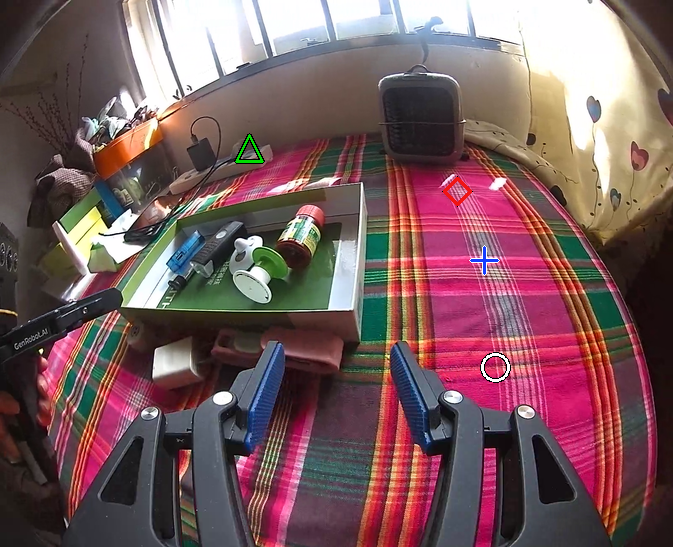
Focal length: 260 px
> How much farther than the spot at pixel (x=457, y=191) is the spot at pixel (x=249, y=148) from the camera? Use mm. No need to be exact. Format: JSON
{"value_mm": 232}
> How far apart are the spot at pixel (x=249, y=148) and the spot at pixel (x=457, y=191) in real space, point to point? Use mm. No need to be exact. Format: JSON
{"value_mm": 449}
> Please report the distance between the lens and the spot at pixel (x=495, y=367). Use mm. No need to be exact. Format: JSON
{"value_mm": 128}
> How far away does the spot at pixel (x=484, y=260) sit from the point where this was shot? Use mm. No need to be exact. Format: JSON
{"value_mm": 187}
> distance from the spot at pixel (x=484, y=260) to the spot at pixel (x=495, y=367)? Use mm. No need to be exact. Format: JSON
{"value_mm": 94}
